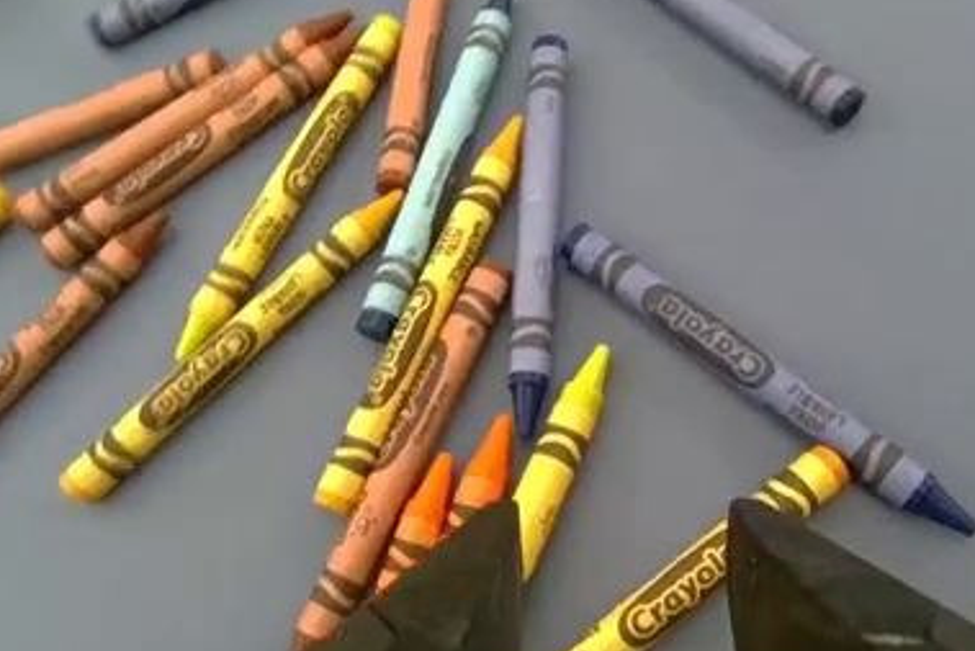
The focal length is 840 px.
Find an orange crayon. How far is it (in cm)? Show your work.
Location: (122, 155)
Edge pixels: (19, 221), (350, 14)
Apparent span = √((350 - 19)² + (221 - 14)²) = 390 px
True span ≈ 9.1 cm
Depth = focal length · true span / apparent span = 840 · 9.1 / 390 = 19.6 cm
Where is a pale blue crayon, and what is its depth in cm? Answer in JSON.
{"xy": [492, 21], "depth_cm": 19.0}
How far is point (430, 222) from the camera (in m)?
0.176
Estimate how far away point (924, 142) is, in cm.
16.9
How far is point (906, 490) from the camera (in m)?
0.145
